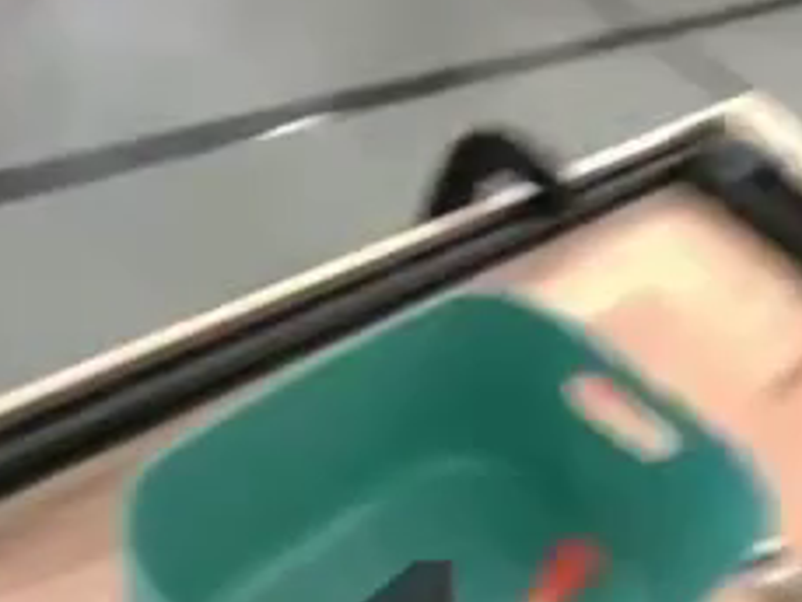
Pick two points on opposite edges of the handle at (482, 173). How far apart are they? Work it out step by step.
Actual size ≈ 6.7 cm
Endpoints: (438, 175), (557, 171)
Size in pixels = √((557 − 438)² + (175 − 171)²) = 119 px
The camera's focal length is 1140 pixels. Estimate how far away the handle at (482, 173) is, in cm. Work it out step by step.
Depth = focal length × actual size / size in pixels = 1140 × 6.7 / 119 = 64.2 cm
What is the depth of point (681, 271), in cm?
64.5
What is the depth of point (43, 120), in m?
1.985
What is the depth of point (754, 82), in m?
3.183
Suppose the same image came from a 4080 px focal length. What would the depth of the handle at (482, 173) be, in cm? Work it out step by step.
Depth = focal length × actual size / size in pixels = 4080 × 6.7 / 119 = 229.7 cm
